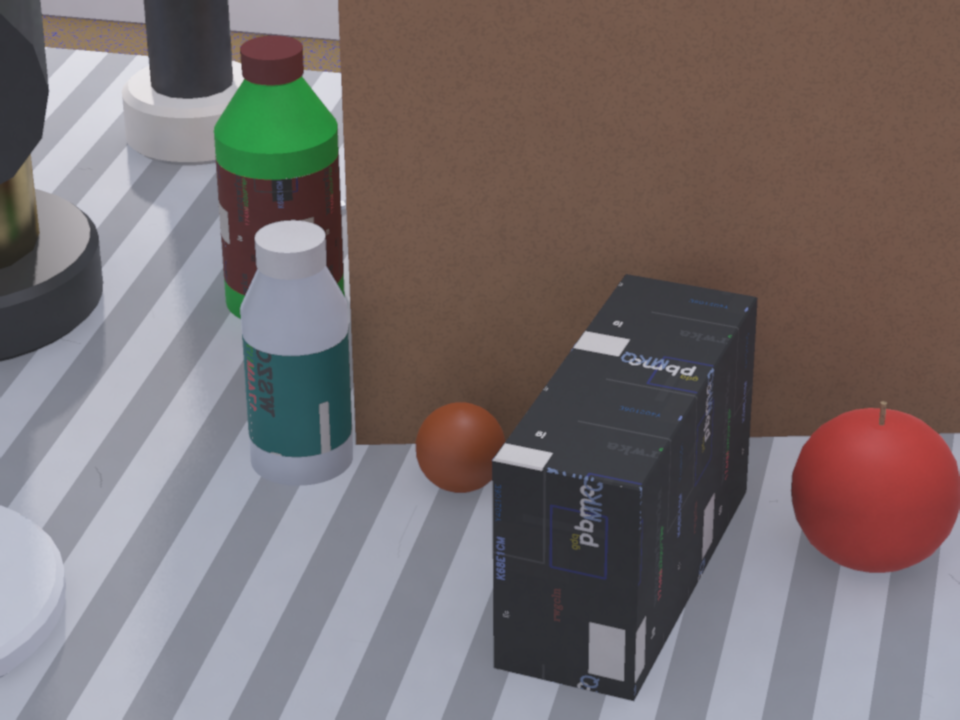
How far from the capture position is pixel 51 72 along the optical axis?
1465mm

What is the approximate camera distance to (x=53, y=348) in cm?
117.3

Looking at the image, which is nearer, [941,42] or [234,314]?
[941,42]

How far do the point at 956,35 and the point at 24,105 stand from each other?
423 millimetres

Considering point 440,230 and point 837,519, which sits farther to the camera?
point 440,230

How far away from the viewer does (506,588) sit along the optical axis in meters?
0.928

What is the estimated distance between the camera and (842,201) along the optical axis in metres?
1.038

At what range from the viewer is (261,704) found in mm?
932

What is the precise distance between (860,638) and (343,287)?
361mm

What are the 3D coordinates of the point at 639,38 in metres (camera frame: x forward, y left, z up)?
(0.997, -0.066, 0.134)

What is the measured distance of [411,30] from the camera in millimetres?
993

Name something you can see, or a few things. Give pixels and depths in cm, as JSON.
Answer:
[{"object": "ball", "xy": [458, 447], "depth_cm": 103.5}, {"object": "box", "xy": [621, 485], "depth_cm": 88.4}]

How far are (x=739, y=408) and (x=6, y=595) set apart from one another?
0.313 metres

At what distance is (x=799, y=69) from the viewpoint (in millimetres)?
1006

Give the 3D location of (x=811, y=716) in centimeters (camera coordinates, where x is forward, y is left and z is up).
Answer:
(92.3, -12.8, -13.7)

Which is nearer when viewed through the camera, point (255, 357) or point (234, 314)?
point (255, 357)

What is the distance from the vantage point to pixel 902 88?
39.82 inches

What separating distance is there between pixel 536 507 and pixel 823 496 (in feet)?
0.457
